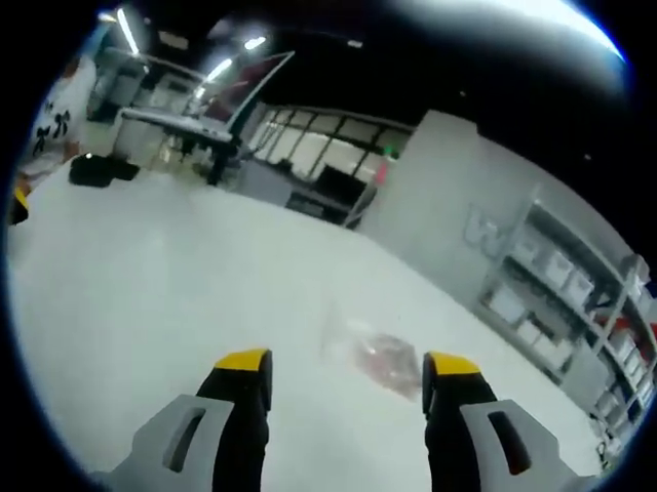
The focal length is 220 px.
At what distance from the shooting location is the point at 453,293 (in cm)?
207.6

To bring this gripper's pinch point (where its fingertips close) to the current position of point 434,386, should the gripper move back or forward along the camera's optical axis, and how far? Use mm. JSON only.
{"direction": "back", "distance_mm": 46}

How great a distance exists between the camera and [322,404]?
0.461 feet

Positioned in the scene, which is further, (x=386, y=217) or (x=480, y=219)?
(x=386, y=217)

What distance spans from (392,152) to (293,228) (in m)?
3.222

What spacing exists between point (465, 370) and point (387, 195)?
2.747 m

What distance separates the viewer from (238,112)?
352 mm

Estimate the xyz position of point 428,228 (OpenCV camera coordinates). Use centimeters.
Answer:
(100.2, -29.7, 232.0)

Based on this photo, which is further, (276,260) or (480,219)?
(480,219)

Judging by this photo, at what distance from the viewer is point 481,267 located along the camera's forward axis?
192.8 cm

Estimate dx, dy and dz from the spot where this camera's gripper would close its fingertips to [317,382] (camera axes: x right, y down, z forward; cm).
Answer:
(-3.0, 5.3, 3.2)

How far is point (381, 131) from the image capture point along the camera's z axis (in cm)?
334.6

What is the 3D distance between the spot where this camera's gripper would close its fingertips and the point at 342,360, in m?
0.092

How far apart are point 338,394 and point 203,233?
268 mm

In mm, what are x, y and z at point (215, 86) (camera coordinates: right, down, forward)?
(-2807, -3767, 3162)

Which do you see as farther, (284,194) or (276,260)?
(284,194)

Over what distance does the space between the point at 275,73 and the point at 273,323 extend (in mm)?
505

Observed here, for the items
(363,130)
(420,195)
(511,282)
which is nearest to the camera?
(511,282)

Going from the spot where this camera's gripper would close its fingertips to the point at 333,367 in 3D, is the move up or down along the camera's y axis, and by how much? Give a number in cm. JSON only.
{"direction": "down", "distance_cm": 5.2}

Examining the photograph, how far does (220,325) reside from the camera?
157 millimetres

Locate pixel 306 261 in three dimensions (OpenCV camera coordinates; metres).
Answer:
(-0.060, 0.014, 0.385)

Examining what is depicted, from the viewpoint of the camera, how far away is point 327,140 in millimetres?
3989

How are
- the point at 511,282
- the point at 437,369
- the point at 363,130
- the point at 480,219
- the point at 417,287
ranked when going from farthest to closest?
the point at 363,130, the point at 480,219, the point at 511,282, the point at 417,287, the point at 437,369

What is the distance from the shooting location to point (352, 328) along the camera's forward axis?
0.267 meters

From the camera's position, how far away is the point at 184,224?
25.2cm

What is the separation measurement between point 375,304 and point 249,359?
1.004 feet

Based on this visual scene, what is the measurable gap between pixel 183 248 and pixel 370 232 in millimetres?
2614
